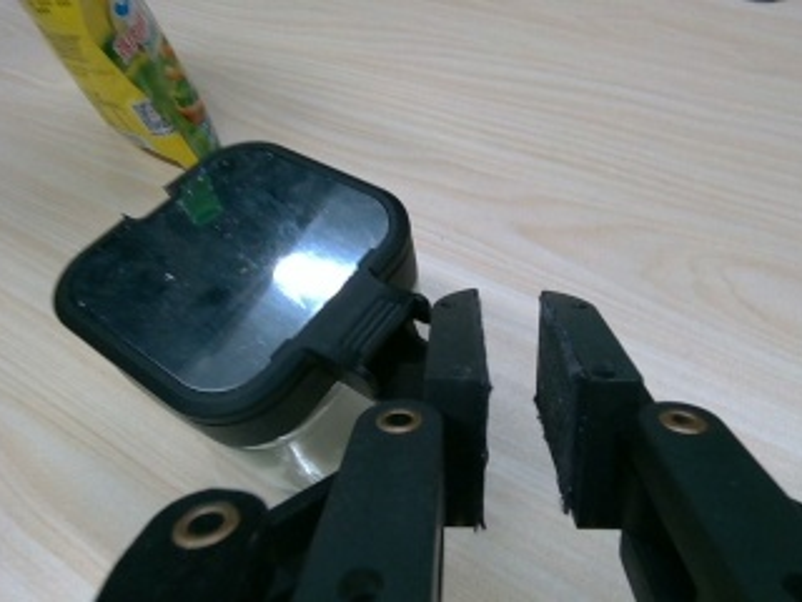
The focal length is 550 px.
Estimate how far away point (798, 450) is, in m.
0.186
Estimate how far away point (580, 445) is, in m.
0.075
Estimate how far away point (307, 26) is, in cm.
37.3
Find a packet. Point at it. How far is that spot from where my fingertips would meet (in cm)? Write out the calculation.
Where the fingertips would meet: at (505, 332), depth ~ 11.2 cm
Packet: at (104, 33), depth ~ 22.3 cm
Ahead = object depth - fingertip depth = 22.3 - 11.2 = 11.1 cm
Right of the fingertips ~ -15.7 cm
Down from the fingertips ~ -11.7 cm
Distance = sqrt(ahead**2 + right**2 + down**2) = sqrt(11.1**2 + (-15.7)**2 + (-11.7)**2) = 22.5 cm
